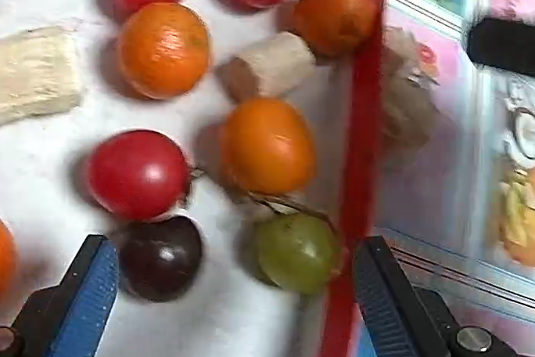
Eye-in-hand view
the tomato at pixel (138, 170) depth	140 mm
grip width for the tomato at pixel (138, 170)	30 mm
